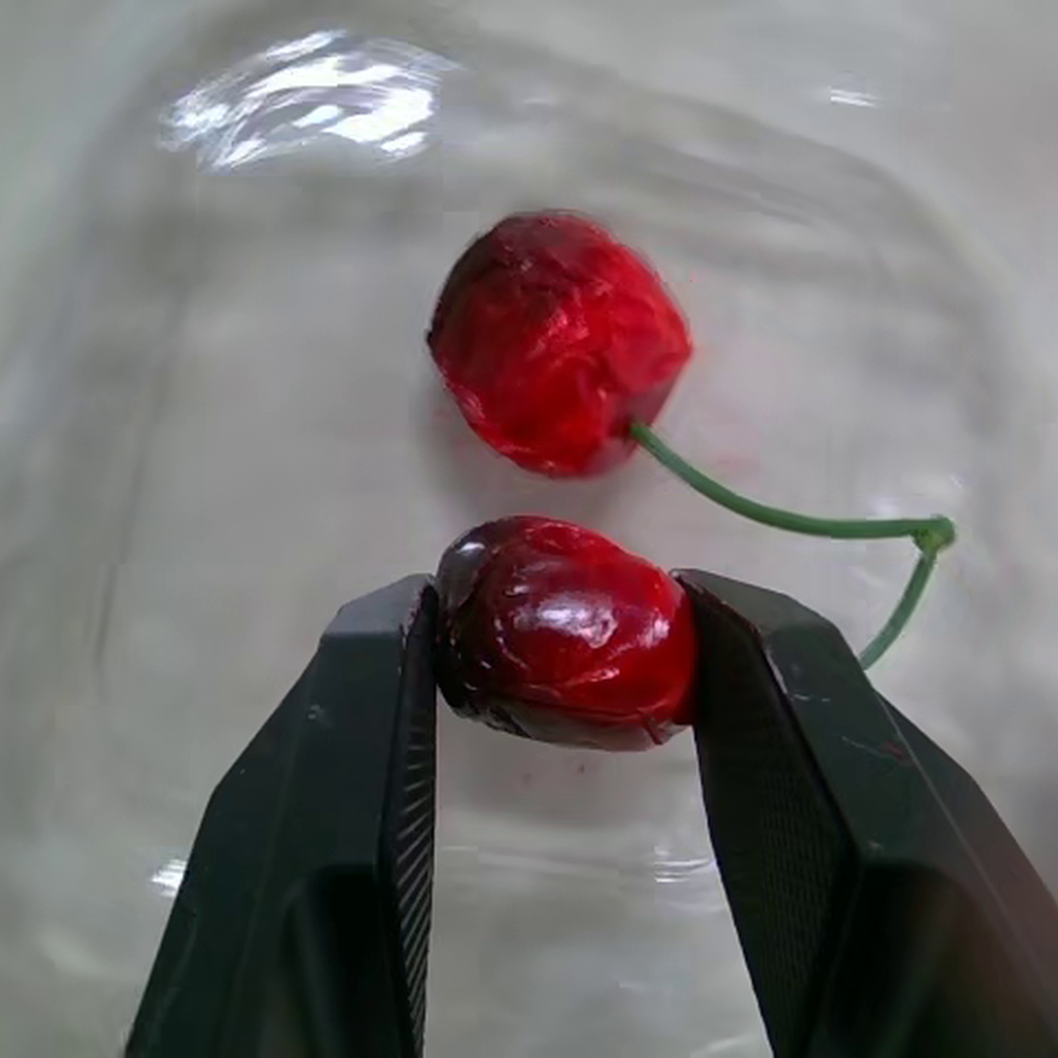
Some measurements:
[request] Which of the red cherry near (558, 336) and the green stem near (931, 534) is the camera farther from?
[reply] the green stem
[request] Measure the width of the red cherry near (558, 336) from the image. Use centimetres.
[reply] 3cm
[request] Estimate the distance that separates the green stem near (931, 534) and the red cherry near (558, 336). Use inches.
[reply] 3in
